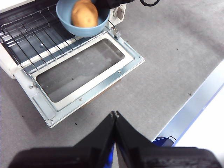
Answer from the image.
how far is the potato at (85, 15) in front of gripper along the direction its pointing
Ignoring sideways offset, the potato at (85, 15) is ahead of the fingertips along the approach axis by 27.1 centimeters.

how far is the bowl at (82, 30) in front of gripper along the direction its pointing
Ignoring sideways offset, the bowl at (82, 30) is ahead of the fingertips along the approach axis by 25.6 centimeters.

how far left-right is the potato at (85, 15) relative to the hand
Compared with the fingertips, the potato at (85, 15) sits off to the side by 6.5 centimeters to the left.

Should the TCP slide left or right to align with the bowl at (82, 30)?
With the gripper as reference, the bowl at (82, 30) sits to the left.

